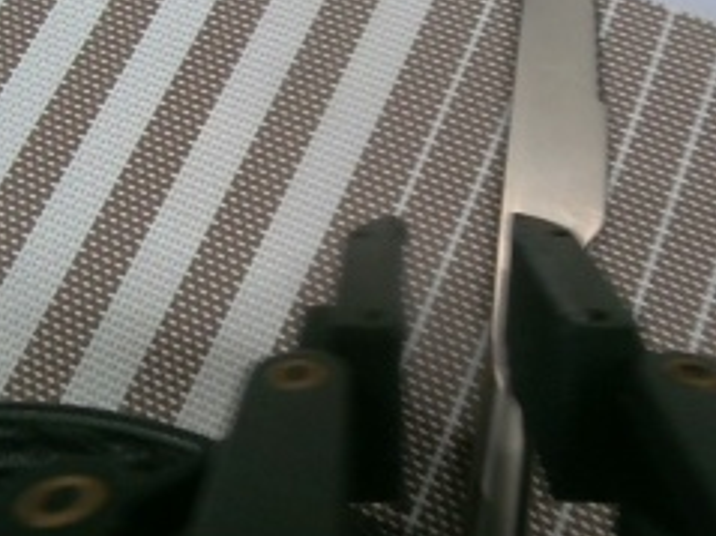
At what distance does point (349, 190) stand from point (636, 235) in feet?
0.197

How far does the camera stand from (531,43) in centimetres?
13.7

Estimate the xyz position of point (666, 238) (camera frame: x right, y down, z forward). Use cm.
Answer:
(6.3, -0.6, 13.0)

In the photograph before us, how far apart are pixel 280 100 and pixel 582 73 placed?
0.215ft

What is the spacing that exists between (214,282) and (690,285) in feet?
0.316

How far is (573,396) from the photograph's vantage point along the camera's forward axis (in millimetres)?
74

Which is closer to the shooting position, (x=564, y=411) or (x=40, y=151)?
(x=564, y=411)

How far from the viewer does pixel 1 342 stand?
5.29 inches

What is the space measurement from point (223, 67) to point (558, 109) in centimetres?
7.3

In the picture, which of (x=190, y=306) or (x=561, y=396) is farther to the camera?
(x=190, y=306)

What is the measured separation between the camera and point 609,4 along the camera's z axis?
141 millimetres

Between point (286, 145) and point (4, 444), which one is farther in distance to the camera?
point (286, 145)

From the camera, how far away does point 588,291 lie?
78mm

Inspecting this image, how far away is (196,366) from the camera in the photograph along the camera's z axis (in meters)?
0.131

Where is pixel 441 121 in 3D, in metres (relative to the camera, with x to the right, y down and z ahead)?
(0.018, -0.032, 0.138)

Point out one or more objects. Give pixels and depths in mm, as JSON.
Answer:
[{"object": "striped placemat", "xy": [61, 130], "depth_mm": 142}, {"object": "knife", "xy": [555, 100], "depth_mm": 134}]

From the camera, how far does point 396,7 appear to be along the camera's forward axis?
144mm

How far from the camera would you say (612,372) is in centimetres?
7.3
